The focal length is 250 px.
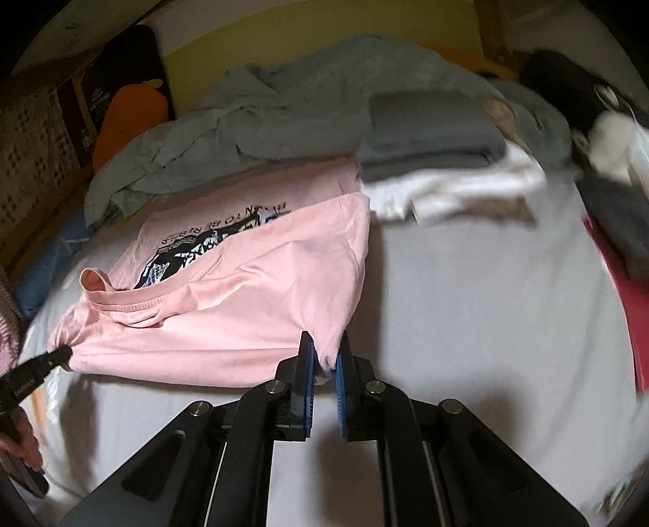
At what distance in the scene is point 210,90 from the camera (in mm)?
709

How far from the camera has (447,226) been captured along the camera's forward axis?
0.766ft

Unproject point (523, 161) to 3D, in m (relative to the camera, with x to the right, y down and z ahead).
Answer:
(0.187, -0.106, 0.161)

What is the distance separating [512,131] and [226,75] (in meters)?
0.94

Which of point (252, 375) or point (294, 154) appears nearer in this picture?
point (252, 375)

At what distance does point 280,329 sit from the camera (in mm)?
158

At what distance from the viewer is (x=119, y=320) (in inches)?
7.83

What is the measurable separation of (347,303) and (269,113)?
54.1 cm

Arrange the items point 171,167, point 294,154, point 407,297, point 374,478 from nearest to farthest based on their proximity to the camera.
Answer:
point 374,478, point 407,297, point 294,154, point 171,167

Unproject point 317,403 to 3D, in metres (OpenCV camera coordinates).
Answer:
(-0.004, 0.084, 0.147)

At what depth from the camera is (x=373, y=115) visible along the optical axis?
0.26 meters

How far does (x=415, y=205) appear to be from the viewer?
0.778 ft

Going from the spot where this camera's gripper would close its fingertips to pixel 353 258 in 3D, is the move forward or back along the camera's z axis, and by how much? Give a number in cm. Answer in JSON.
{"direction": "forward", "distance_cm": 4.0}

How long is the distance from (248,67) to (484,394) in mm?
1085

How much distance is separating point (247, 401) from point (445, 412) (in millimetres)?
63

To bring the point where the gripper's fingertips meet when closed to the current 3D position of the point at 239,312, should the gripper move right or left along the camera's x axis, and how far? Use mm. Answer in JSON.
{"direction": "left", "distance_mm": 65}

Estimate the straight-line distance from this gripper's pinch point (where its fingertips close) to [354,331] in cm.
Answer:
5.5

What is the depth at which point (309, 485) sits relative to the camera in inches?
4.35

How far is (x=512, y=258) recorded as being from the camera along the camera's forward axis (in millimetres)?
183

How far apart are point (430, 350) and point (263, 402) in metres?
0.13

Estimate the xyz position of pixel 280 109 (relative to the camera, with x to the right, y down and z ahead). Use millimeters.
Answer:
(-112, -418, 527)

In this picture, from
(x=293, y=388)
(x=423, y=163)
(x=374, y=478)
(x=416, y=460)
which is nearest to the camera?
(x=416, y=460)

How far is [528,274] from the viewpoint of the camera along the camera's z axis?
0.17 metres

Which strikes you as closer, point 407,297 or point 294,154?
point 407,297

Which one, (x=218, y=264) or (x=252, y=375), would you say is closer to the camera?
(x=252, y=375)

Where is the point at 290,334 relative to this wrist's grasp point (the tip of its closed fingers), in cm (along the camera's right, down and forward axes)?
(-2.3, 0.2, 2.5)

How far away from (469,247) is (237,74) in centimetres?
95.5
